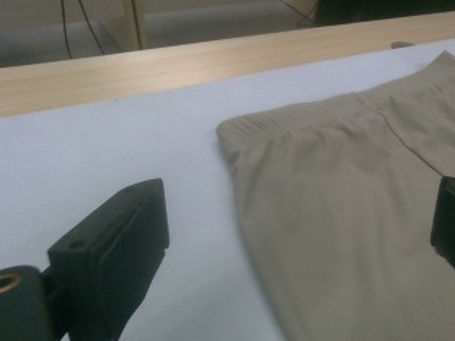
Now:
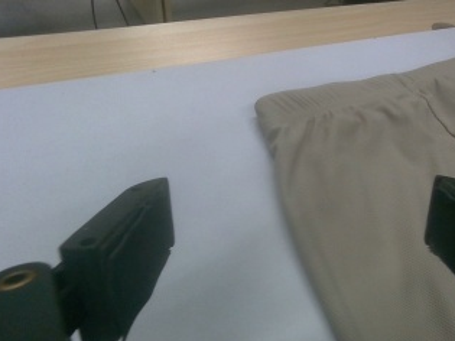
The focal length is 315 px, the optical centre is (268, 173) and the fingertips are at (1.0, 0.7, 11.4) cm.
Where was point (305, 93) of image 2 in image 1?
[265, 115]
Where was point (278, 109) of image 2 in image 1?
[238, 132]
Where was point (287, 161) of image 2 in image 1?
[246, 183]
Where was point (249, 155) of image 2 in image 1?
[210, 179]
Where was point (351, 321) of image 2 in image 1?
[309, 337]
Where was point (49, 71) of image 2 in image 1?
[10, 104]
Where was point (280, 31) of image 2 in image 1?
[246, 55]
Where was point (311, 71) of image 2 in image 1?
[272, 93]
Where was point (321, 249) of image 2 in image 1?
[280, 268]
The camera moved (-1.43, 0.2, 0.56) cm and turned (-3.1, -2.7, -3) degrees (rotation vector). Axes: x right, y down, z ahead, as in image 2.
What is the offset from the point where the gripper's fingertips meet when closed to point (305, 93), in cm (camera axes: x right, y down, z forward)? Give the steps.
Same point in image 1: (265, 115)
Lens distortion: small
Corrected for the turn = (265, 115) rotated by (3.1, 2.7, 3) degrees = (283, 97)
Parallax in x = 283 - 305 = -22 px
Pixels from centre = 283 - 268 = 15 px
Depth = (focal length * move right - pixels from centre * move ahead) / parallax = (315 * (-1.43) - 15 * 0.56) / (-22) = (-450.45 - 8.4) / (-22) = -458.85 / (-22) = 20.9 cm
Right of the camera = (x - centre x) * depth / focal length = (305 - 268) * 20.9 / 315 = 2.5 cm
Down from the camera = (y - centre y) * depth / focal length = (93 - 173) * 20.9 / 315 = -5.3 cm
Offset = (right, down, depth) - fingertips = (2.5, -5.3, 20.9) - (1.0, 0.7, 11.4) = (1.5, -6.0, 9.5) cm
Is that point where the fingertips would close? no
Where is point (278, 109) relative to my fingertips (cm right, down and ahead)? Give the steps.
Same point in image 1: (238, 132)
Lens distortion: small
Corrected for the turn = (238, 132) rotated by (3.1, 2.7, 3) degrees = (255, 114)
Parallax in x = 255 - 278 = -23 px
Pixels from centre = 255 - 268 = -13 px
Depth = (focal length * move right - pixels from centre * move ahead) / parallax = (315 * (-1.43) - (-13) * 0.56) / (-23) = (-450.45 - (-7.28)) / (-23) = -443.17 / (-23) = 19.3 cm
Right of the camera = (x - centre x) * depth / focal length = (278 - 268) * 19.3 / 315 = 0.6 cm
Down from the camera = (y - centre y) * depth / focal length = (109 - 173) * 19.3 / 315 = -3.9 cm
Offset = (right, down, depth) - fingertips = (0.6, -3.9, 19.3) - (1.0, 0.7, 11.4) = (-0.4, -4.6, 7.9) cm
Is that point where the fingertips would close? no
